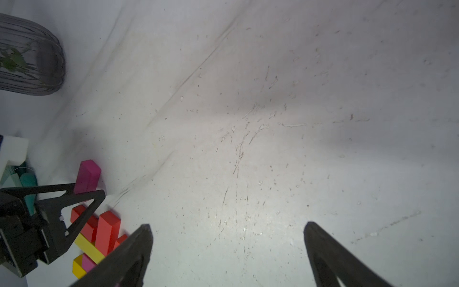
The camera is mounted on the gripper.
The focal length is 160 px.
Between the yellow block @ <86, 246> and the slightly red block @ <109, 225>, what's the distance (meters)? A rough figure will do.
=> 0.08 m.
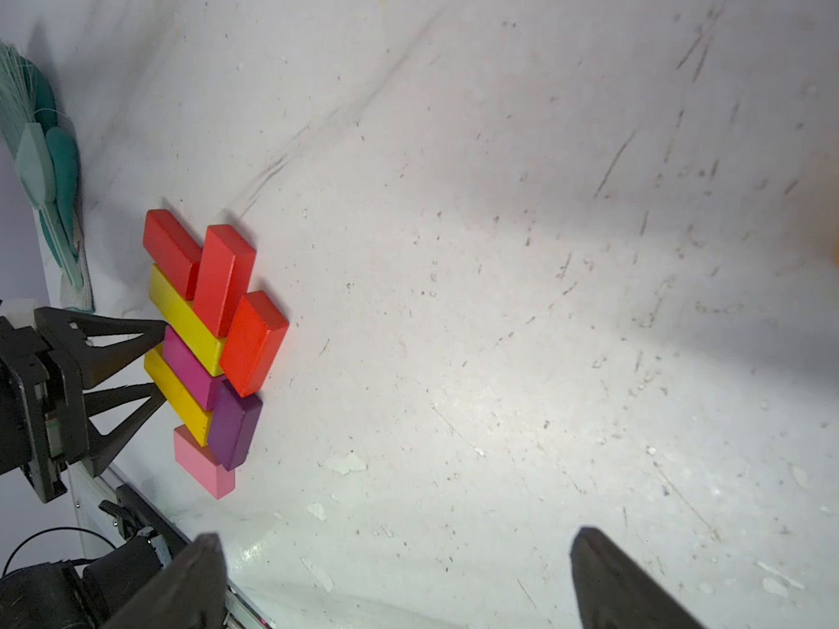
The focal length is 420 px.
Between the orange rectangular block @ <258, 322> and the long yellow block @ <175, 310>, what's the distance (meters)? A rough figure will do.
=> 0.09 m.
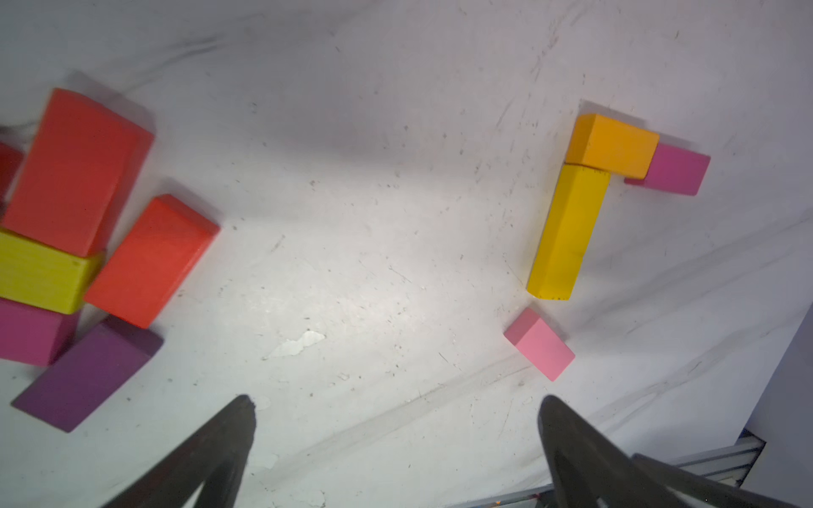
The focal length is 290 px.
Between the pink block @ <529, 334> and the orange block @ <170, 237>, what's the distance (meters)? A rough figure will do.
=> 0.23 m.
